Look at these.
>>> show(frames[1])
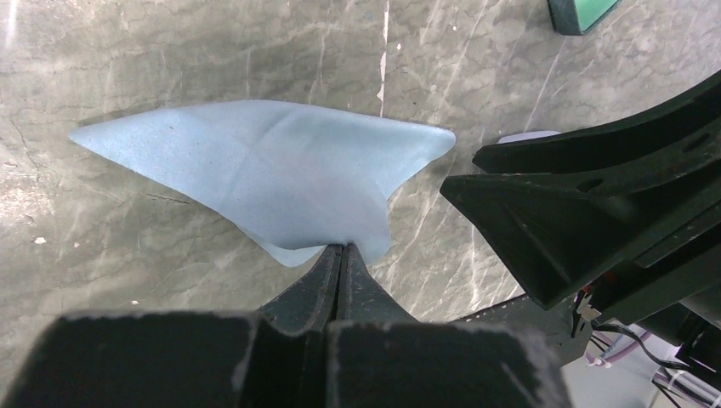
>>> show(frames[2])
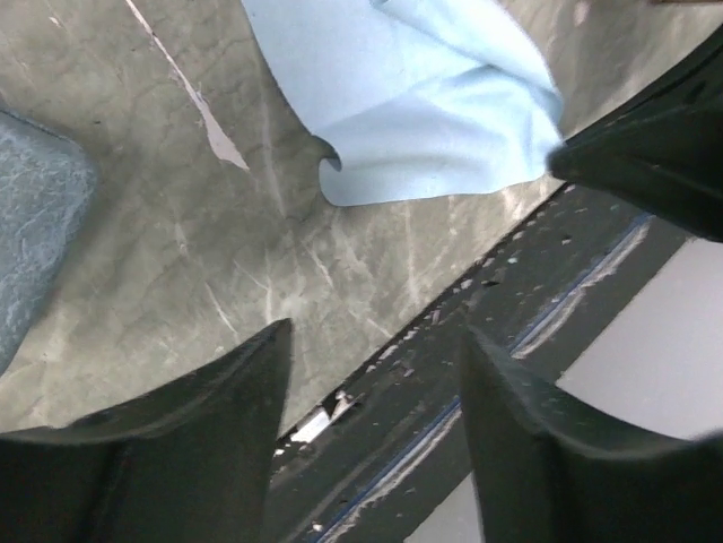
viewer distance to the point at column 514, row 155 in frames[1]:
0.205 m
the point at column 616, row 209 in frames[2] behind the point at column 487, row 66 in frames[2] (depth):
0.085 m
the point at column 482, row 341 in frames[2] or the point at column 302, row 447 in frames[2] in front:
the point at column 482, row 341 in frames[2]
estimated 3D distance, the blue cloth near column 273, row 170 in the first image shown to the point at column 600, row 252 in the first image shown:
0.143 m
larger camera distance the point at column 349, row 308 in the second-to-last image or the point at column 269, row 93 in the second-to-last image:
the point at column 269, row 93 in the second-to-last image
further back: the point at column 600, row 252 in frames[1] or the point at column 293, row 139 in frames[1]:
the point at column 293, row 139 in frames[1]
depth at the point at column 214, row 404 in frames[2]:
0.087 m
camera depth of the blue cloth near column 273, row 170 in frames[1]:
0.169 m
